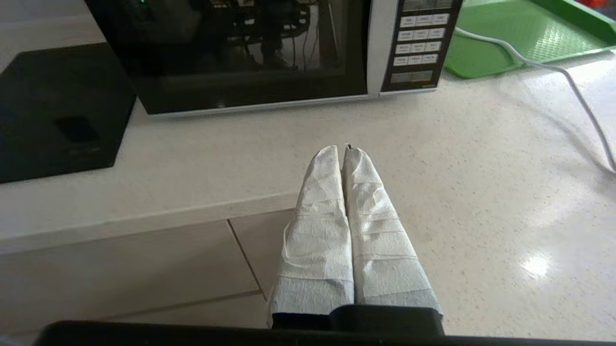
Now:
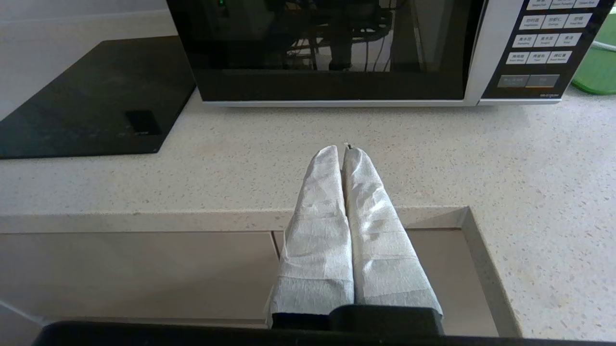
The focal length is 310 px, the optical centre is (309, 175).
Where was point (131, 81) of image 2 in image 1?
[67, 97]
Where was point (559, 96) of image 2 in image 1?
[435, 86]
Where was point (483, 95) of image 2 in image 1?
[381, 89]
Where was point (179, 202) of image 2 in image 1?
[144, 207]
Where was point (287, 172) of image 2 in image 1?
[233, 169]
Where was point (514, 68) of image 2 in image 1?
[400, 68]
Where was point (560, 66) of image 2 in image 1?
[431, 64]
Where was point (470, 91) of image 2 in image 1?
[370, 86]
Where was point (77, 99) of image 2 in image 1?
[12, 120]
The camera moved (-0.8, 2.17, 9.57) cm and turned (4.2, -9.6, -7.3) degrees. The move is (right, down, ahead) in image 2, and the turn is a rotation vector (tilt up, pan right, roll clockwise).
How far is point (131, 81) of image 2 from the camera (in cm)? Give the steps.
In image 1: (67, 97)
Lens distortion: small
Without the rotation = (67, 97) rotated by (-4.2, 9.6, 7.3) degrees = (153, 104)
Parallax in y = 104 - 81 = 23 px
Pixels from centre = 104 - 175 = -71 px
Depth = (focal length · move down - pixels from centre · move ahead) / parallax = (310 · 2.17 - (-71) · 9.57) / 23 = (672.7 - (-679.47)) / 23 = 1352.17 / 23 = 58.8 cm
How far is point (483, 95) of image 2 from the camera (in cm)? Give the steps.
In image 1: (381, 89)
Lens distortion: small
Without the rotation = (381, 89) rotated by (-4.2, 9.6, 7.3) degrees = (446, 122)
Parallax in x = 446 - 483 = -37 px
Pixels from centre = 446 - 309 = 137 px
Depth = (focal length · move right - pixels from centre · move ahead) / parallax = (310 · (-0.8) - 137 · 9.57) / (-37) = (-248 - 1311.09) / (-37) = -1559.09 / (-37) = 42.1 cm
